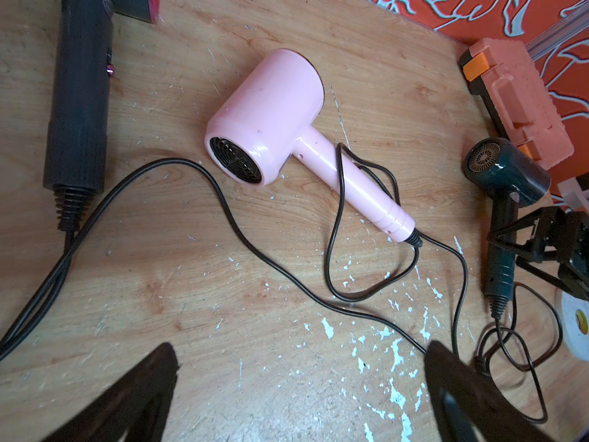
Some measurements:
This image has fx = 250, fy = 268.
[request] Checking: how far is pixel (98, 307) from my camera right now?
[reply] 18.8 centimetres
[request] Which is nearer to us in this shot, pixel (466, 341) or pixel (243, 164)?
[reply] Pixel (243, 164)
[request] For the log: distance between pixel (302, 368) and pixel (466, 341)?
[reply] 24.7 centimetres
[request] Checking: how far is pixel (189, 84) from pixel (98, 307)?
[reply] 20.8 centimetres
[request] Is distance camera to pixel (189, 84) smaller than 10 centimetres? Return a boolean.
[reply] False
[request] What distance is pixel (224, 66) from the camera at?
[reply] 27.7 centimetres
